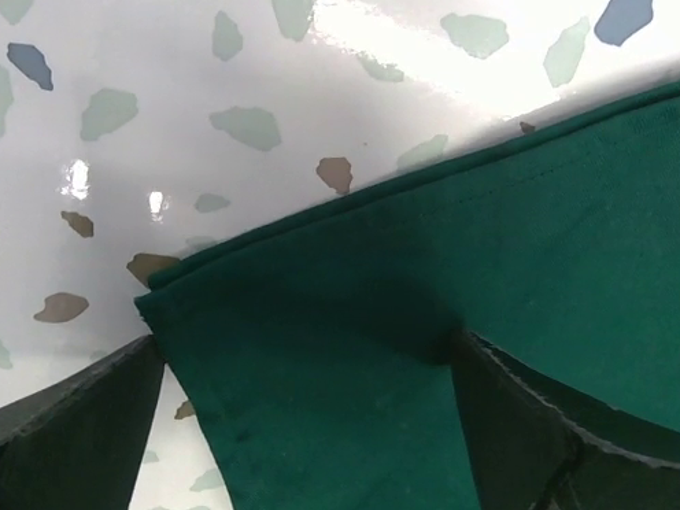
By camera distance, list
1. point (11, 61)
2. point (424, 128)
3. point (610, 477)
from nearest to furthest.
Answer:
point (610, 477) → point (11, 61) → point (424, 128)

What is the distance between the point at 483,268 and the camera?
156 mm

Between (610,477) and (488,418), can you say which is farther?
(488,418)

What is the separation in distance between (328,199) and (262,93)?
0.031 meters

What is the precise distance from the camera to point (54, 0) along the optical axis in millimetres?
110

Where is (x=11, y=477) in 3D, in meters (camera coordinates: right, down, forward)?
(-0.047, 0.032, 0.076)

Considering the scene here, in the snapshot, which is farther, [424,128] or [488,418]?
[424,128]

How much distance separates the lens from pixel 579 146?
0.143m

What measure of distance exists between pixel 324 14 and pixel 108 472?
0.109 meters

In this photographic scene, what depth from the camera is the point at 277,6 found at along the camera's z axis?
0.117 metres

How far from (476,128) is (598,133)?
0.034 meters

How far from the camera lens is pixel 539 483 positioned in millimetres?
88

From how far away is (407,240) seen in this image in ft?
0.482

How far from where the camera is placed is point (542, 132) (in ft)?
0.461

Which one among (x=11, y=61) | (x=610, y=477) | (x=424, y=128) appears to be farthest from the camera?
(x=424, y=128)

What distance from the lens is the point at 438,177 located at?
142mm

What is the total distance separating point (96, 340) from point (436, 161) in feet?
0.342

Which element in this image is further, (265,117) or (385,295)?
(385,295)

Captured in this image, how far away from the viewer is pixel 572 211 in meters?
0.152

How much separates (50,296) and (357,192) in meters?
0.085

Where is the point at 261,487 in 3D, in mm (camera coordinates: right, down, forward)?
(-26, 76, 174)

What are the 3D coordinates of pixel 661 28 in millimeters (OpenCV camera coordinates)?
(81, -57, 134)

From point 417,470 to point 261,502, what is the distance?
0.181 ft
